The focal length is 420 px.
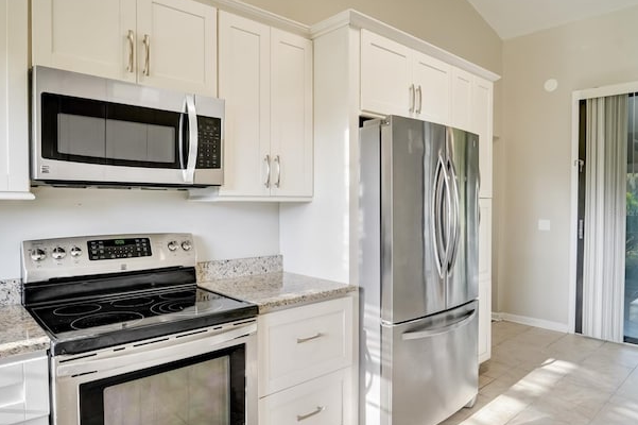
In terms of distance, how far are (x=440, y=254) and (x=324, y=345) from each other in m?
0.82

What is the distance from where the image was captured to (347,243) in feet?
7.37

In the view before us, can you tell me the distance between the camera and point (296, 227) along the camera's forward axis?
2.55 metres

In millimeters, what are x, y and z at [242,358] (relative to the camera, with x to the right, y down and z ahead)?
(-321, 612, 1768)

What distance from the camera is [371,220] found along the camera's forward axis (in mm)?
2214

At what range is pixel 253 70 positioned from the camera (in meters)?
2.17

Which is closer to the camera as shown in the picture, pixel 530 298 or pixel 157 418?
pixel 157 418

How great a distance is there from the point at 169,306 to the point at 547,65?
4.52m

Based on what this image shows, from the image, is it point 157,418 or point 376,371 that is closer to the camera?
point 157,418

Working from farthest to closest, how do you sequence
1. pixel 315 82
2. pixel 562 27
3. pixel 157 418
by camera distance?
pixel 562 27 > pixel 315 82 > pixel 157 418

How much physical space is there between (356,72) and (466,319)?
1595 mm

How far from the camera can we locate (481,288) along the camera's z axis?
3238mm

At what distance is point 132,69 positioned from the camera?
5.79 ft

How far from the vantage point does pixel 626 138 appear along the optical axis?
3.98 metres

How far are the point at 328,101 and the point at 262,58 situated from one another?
42cm

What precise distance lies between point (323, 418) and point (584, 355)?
2.83m

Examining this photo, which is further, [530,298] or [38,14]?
[530,298]

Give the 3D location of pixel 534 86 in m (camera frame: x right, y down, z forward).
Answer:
(2.32, -1.36, 4.59)

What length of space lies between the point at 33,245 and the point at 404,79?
2.10 meters

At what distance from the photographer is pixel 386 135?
214 centimetres

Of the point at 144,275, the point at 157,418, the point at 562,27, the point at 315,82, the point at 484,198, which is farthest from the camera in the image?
the point at 562,27

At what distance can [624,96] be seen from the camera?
3.98 m

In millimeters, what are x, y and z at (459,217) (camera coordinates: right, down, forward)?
(828, 28, 2514)
